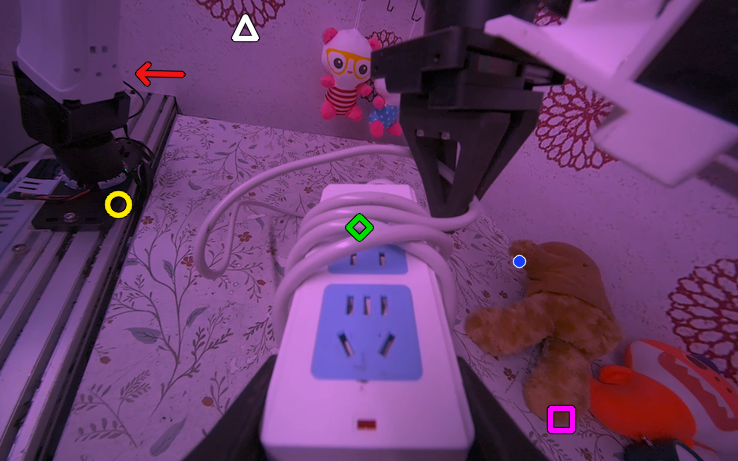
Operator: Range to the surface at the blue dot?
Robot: About 444 mm
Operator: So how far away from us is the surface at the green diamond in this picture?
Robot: About 110 mm
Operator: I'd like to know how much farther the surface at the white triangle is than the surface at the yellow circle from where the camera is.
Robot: About 210 mm
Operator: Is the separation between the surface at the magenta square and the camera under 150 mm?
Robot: No
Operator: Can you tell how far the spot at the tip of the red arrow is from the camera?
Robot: About 578 mm
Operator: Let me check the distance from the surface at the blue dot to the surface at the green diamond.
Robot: About 430 mm
